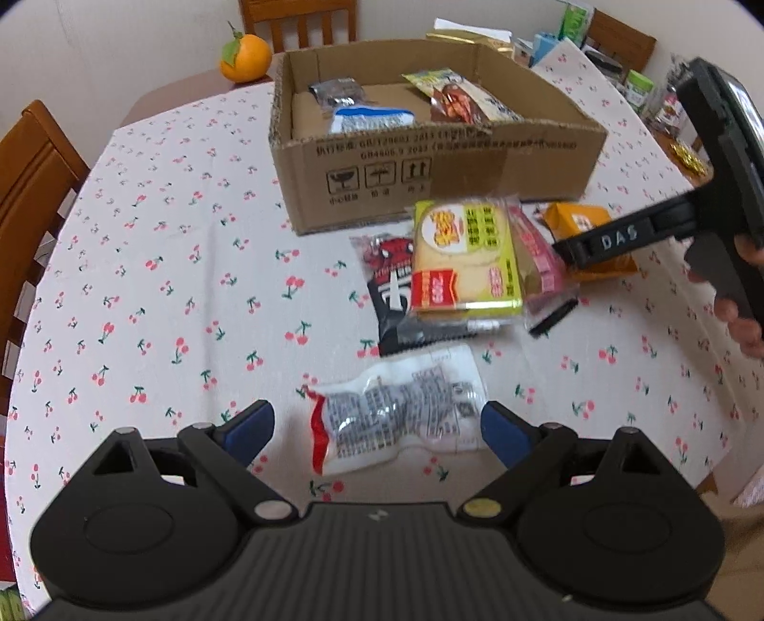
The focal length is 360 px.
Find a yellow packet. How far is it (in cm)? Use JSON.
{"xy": [465, 262], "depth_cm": 18.2}
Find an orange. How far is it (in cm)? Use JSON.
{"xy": [250, 55], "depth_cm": 37.4}
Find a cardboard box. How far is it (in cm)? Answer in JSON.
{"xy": [359, 177], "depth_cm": 21.0}
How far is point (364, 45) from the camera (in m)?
0.320
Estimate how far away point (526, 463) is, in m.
0.073
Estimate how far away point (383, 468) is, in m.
0.166
